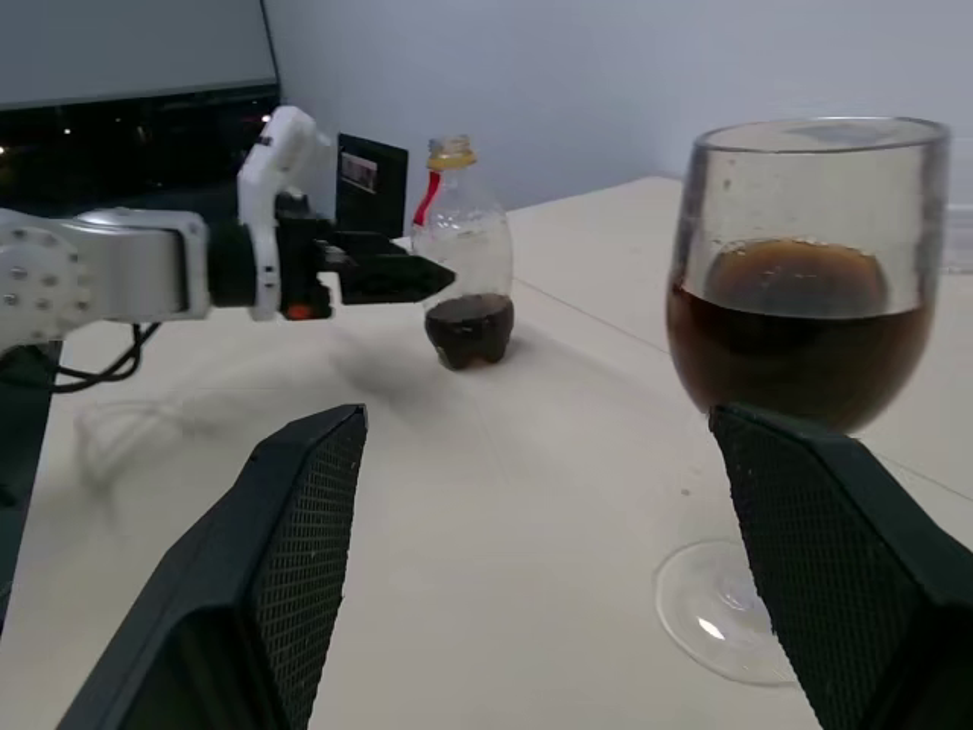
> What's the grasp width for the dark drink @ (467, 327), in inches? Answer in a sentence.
The estimated width of the dark drink @ (467, 327) is 2.4 inches.
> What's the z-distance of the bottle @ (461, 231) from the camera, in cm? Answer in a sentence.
The camera is separated from the bottle @ (461, 231) by 39.8 centimetres.
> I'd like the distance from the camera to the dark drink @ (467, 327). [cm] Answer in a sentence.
The depth of the dark drink @ (467, 327) is 41.4 centimetres.
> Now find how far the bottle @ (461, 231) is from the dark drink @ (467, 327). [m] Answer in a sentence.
As the crow flies, the dark drink @ (467, 327) to the bottle @ (461, 231) is 0.065 metres.
